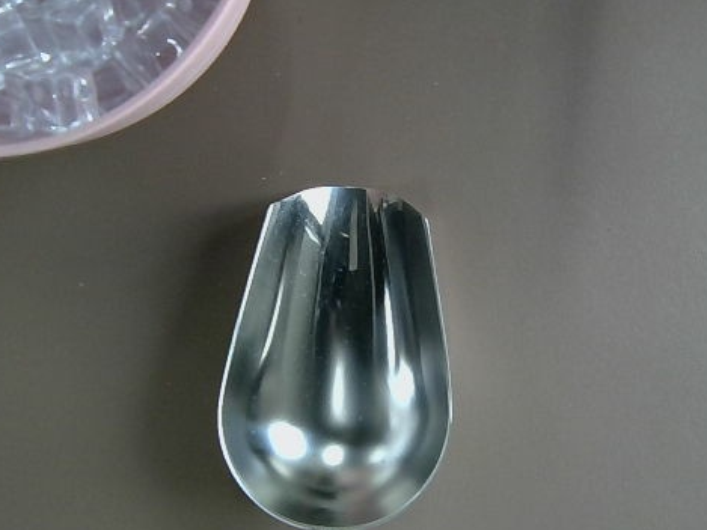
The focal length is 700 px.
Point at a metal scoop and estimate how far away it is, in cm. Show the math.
Position in the image: (335, 399)
Opposite edges: (220, 403), (440, 454)
Apparent size = √((440 − 220)² + (454 − 403)²) = 226 px
True size ≈ 9.5 cm
Distance = focal length × true size ÷ apparent size = 700 × 9.5 ÷ 226 = 29.4 cm
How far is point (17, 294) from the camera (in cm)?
32.9
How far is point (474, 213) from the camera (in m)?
0.32
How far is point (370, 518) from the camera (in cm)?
28.7
